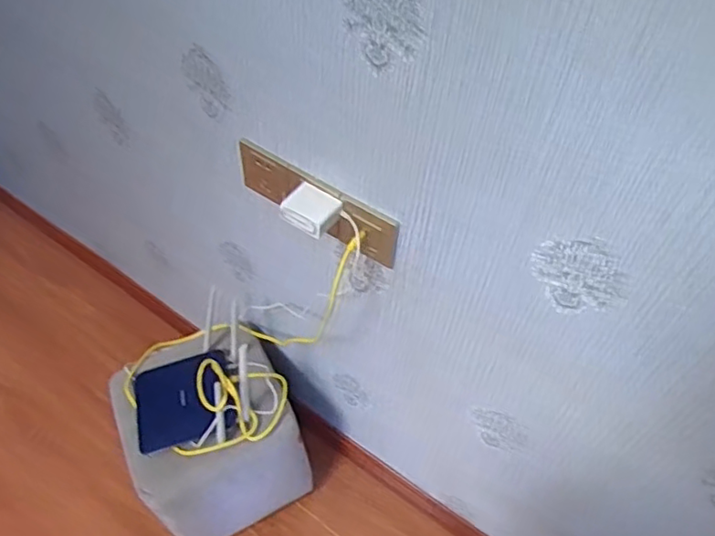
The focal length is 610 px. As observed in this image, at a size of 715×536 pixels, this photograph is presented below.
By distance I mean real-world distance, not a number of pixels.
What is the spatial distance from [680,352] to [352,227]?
40.5cm

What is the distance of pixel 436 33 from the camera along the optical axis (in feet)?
1.83

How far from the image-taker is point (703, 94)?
44.8 cm

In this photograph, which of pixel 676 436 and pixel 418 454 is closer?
pixel 676 436

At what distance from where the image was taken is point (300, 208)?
79.3 centimetres

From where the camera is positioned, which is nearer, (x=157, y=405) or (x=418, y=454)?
(x=157, y=405)

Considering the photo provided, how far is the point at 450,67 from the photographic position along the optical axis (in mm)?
571

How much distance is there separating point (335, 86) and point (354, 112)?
0.123 ft

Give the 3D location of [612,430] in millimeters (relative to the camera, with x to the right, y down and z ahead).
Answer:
(327, 209, 782)

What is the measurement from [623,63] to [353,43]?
273 mm

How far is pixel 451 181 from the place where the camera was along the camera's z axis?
0.67 meters

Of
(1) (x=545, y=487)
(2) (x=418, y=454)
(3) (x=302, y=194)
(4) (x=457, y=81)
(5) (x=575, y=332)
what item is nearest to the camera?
(4) (x=457, y=81)

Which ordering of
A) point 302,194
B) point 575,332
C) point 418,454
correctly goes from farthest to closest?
point 418,454 > point 302,194 > point 575,332

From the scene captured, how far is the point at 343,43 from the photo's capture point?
642 mm

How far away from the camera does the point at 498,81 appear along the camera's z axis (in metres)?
0.55

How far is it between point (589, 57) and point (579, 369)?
15.58 inches

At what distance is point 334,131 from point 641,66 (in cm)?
37.6

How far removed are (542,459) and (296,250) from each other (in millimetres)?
537

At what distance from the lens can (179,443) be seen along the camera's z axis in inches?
42.29

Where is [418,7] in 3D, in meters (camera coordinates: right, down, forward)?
(0.056, -0.238, 0.553)

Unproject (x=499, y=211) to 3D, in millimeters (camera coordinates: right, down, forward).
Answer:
(151, -61, 648)

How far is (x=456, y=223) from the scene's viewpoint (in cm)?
70.1

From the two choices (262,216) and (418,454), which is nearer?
(262,216)
